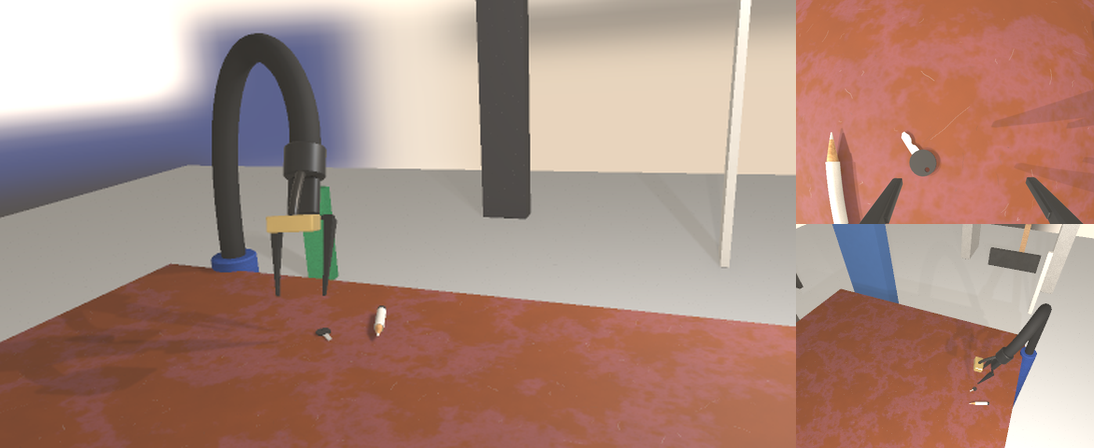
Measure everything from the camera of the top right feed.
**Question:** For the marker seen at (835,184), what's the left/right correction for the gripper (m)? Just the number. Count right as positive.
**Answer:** -0.107

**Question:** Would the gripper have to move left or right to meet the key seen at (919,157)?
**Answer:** left

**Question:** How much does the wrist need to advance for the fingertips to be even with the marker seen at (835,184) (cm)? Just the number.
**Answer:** 3.3

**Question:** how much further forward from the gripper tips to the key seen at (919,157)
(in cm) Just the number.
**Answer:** 5.3

